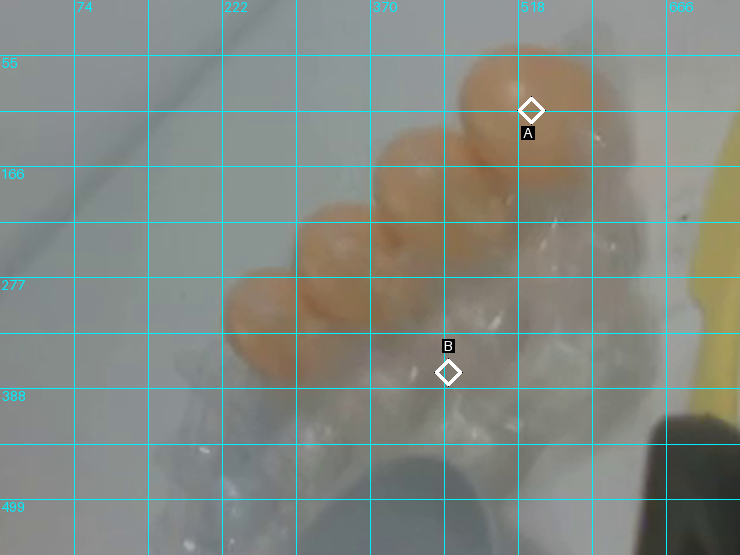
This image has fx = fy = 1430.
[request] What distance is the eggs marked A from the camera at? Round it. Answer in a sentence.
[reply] The eggs marked A lies at roughly 46 centimetres from the camera.
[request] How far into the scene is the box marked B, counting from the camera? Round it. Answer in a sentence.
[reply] The box marked B lies at roughly 49 centimetres from the camera.
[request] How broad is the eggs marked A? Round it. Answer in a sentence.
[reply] The eggs marked A is approximately 4 centimetres in width.
